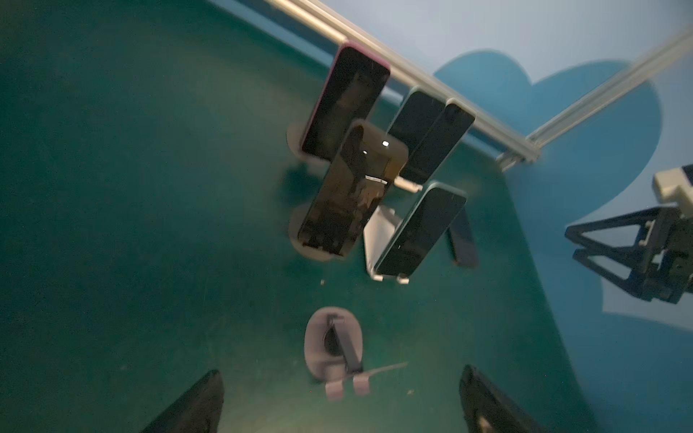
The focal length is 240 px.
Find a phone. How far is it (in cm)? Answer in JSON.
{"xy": [359, 73], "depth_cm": 28.8}
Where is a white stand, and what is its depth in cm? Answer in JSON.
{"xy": [379, 230], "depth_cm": 39.4}
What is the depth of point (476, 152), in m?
0.71
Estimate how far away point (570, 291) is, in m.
0.62
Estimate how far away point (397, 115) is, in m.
0.34
